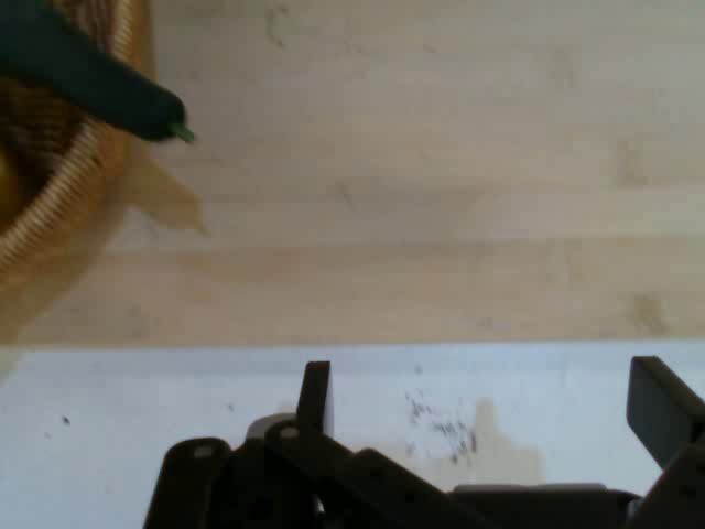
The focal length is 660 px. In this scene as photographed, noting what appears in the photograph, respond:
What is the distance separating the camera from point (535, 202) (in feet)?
1.044

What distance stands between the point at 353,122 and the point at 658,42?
0.504ft

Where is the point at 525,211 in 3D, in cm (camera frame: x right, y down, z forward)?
(8.2, -2.5, 31.8)

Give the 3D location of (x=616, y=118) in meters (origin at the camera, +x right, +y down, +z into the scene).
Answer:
(0.126, -0.070, 0.323)

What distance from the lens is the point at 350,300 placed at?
1.038 ft

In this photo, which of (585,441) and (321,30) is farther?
(321,30)

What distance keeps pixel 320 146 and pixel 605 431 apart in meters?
0.188

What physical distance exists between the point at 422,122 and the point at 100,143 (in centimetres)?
15.0

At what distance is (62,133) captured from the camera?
33.3cm

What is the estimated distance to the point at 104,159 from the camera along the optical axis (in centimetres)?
28.8

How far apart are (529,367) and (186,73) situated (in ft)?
0.733

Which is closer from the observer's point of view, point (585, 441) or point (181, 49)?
point (585, 441)

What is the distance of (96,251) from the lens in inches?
12.97

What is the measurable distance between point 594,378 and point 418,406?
0.080 m

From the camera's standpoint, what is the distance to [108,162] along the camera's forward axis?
0.301 m

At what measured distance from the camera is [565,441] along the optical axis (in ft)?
0.977

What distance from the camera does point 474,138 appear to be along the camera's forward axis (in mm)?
327

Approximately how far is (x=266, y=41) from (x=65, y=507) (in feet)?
0.804

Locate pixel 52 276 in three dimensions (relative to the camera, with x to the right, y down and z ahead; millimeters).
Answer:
(-147, 6, 329)

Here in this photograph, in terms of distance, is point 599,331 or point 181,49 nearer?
point 599,331

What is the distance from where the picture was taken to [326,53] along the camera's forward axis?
34.0 cm
